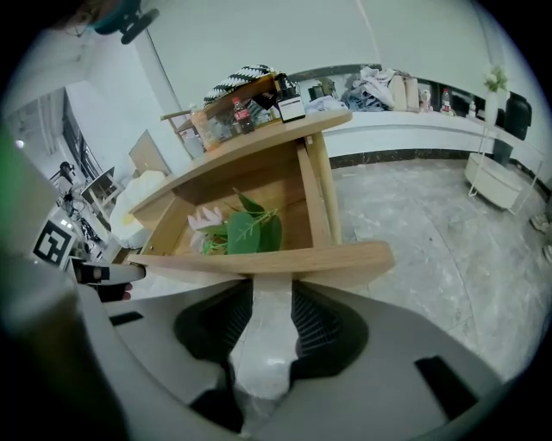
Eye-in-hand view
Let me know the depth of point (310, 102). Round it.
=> Roughly 87 centimeters.
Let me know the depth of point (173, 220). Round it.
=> Roughly 28 centimeters.
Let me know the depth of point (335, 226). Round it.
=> Roughly 38 centimeters.
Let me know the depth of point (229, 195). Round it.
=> Roughly 32 centimeters.
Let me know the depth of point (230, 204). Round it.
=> Roughly 29 centimeters.
